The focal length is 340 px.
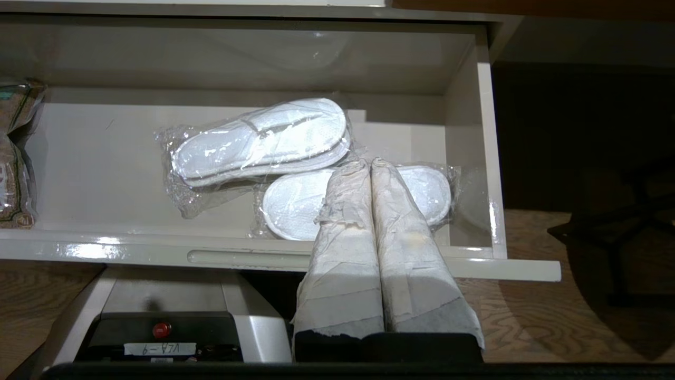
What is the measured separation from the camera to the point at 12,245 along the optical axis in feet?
1.076

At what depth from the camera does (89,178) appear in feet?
1.717

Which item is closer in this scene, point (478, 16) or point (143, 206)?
point (478, 16)

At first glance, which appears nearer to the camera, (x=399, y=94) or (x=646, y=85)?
(x=399, y=94)

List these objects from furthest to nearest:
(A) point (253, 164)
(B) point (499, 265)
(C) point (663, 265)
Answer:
(C) point (663, 265) > (A) point (253, 164) > (B) point (499, 265)

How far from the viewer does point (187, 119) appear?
545 mm

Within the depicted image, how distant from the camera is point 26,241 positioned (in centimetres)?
32.9

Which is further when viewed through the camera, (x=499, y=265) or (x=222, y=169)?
(x=222, y=169)

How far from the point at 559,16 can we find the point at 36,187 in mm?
761

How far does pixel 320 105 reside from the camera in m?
0.506

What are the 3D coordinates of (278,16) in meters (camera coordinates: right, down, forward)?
(-0.069, -0.202, 0.377)

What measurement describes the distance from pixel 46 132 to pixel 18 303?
62.2 centimetres

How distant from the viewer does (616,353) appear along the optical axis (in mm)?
776

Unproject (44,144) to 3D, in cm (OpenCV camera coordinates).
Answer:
(-48.4, -8.2, 53.7)

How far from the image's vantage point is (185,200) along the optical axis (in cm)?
50.6

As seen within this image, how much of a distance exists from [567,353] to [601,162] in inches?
19.92

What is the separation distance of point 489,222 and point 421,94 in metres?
0.277

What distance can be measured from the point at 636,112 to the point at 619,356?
0.654 m

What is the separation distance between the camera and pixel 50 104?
1.813 feet

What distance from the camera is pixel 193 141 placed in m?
0.500

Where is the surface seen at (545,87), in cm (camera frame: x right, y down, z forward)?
(59.3, -30.6, 94.9)

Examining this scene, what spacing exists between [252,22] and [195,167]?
21.7 cm

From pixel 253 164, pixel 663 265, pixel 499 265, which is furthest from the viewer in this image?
pixel 663 265
